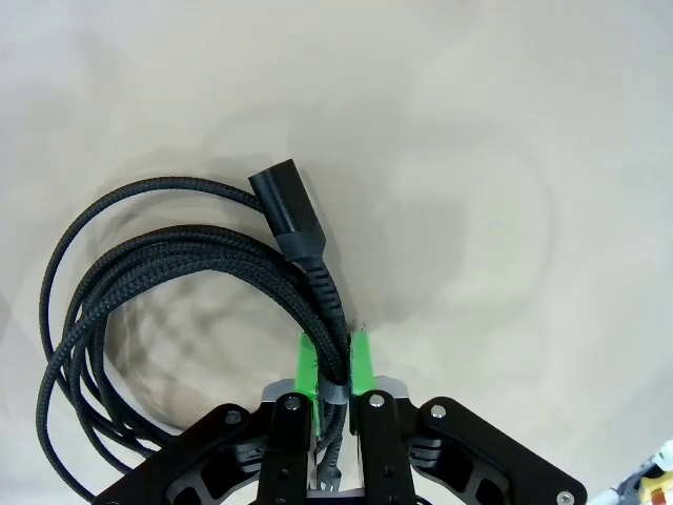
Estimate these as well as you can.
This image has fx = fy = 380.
The picture puts point (495, 219) at a depth of 14cm.
Measured in 3D, the distance from point (188, 441) to point (461, 264) is 12cm.
The camera sees point (200, 118) at a depth of 12cm.
